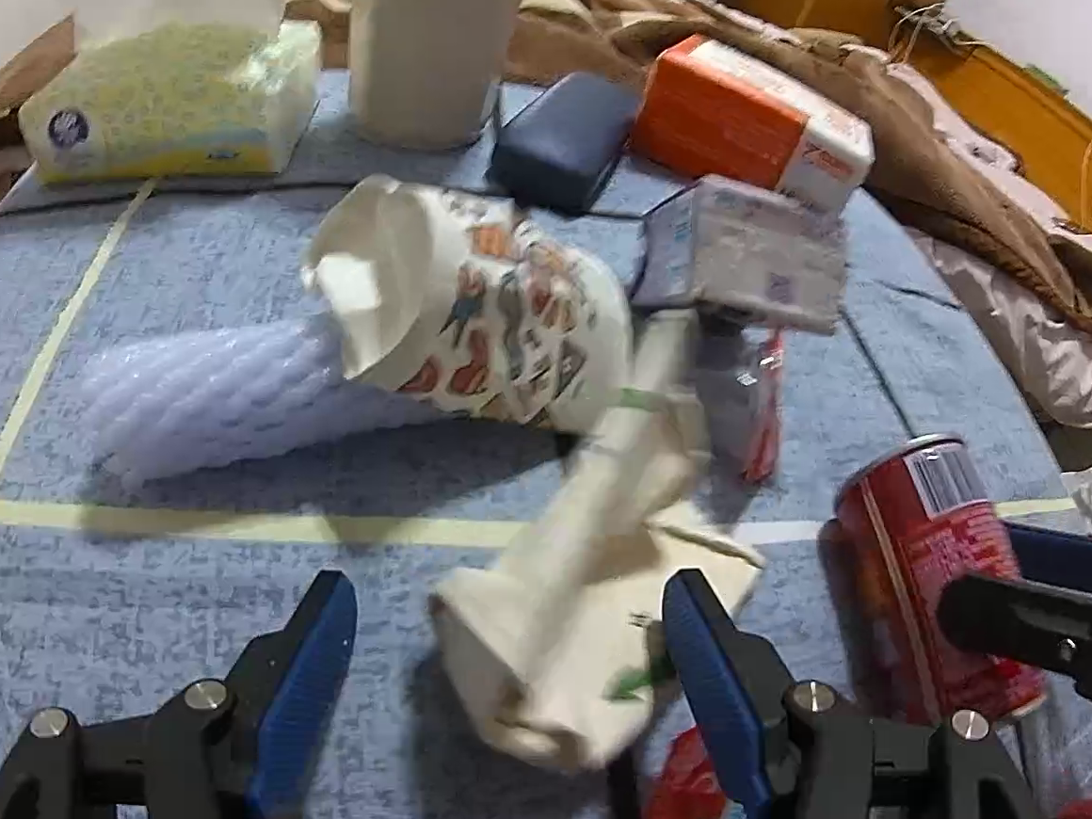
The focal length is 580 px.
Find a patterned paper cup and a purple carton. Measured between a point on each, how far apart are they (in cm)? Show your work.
Patterned paper cup: pixel (478, 310), depth ≈ 12.2 cm
Purple carton: pixel (751, 253), depth ≈ 14.4 cm
Difference in the image plane ≈ 7.7 cm
Depth difference = 14.4 − 12.2 = 2.2 cm
Distance = √(difference in the image plane² + depth difference²) = √(7.7² + 2.2²) = 8.0 cm
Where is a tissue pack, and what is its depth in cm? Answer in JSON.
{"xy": [177, 93], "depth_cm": 17.9}
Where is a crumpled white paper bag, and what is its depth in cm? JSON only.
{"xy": [591, 602], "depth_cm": 10.8}
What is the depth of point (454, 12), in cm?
20.0
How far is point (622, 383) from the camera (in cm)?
16.4
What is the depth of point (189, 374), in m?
0.115
